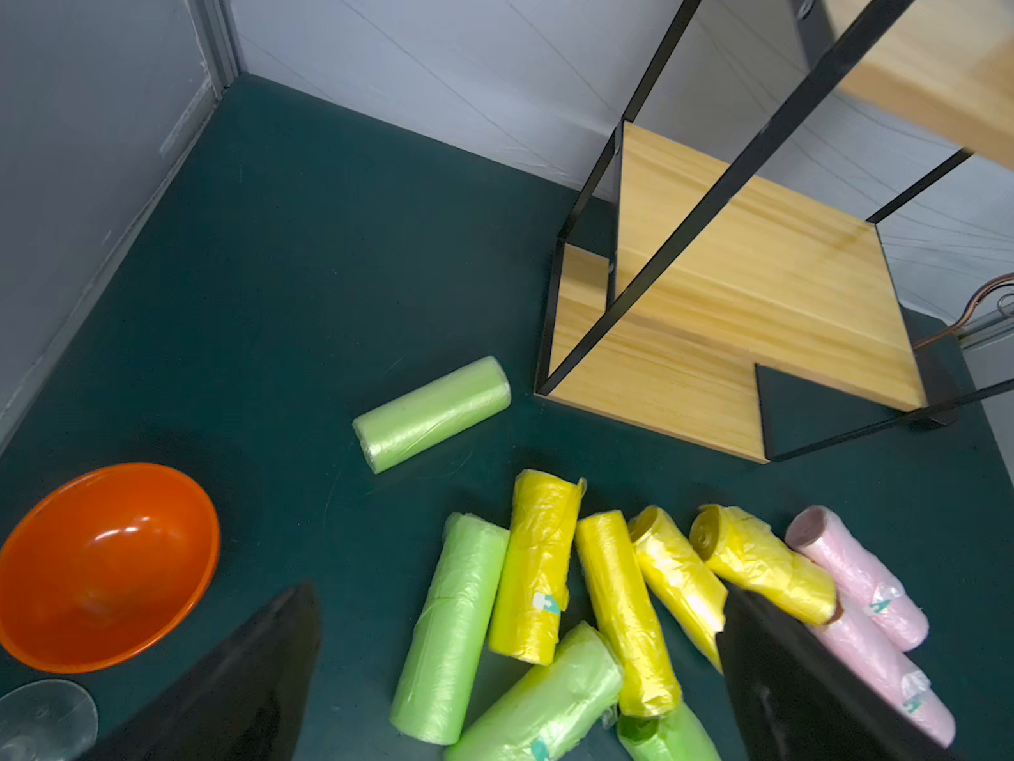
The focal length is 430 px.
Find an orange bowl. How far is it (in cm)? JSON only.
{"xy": [104, 568], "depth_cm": 28.7}
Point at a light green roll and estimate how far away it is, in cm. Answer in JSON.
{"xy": [449, 632], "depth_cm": 31.1}
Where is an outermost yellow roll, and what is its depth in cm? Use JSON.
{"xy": [628, 625], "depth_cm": 33.9}
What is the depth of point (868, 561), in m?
0.430
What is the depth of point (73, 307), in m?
0.399
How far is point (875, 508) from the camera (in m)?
0.523
